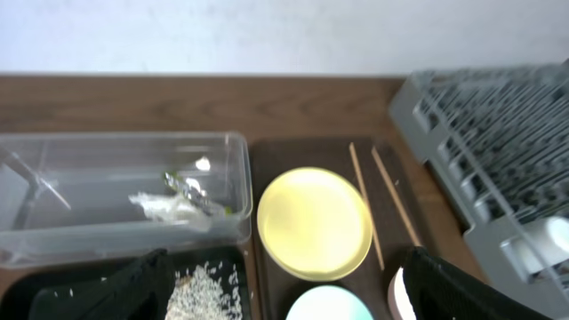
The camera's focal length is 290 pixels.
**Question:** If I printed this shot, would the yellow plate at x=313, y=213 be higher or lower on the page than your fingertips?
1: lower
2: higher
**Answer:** 2: higher

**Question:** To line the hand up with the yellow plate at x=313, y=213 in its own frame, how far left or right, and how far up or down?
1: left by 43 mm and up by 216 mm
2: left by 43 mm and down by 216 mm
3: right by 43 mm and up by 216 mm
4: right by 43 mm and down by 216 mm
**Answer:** 4: right by 43 mm and down by 216 mm

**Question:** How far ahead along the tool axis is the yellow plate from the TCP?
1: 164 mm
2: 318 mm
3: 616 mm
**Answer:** 2: 318 mm

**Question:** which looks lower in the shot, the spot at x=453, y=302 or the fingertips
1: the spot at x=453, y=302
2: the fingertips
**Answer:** 1: the spot at x=453, y=302

